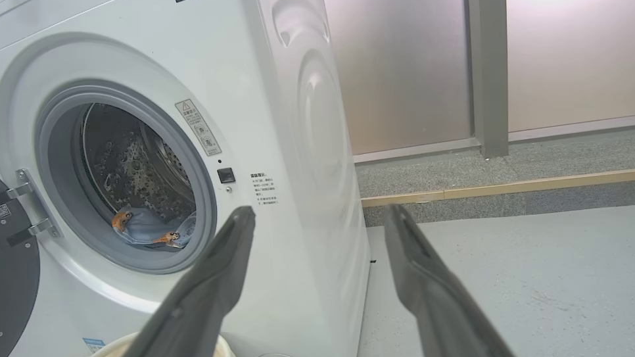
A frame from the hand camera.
I'm checking: the wooden strip at pixel 559,183 further than 72 centimetres from the camera? Not visible? Then just say None.
yes
Farther one, the spot at pixel 280,47 or the spot at pixel 528,204?
the spot at pixel 528,204
The spot at pixel 552,58 and the spot at pixel 294,90: which is further from the camera?
the spot at pixel 552,58
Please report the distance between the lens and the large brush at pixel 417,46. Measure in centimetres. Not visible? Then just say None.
None
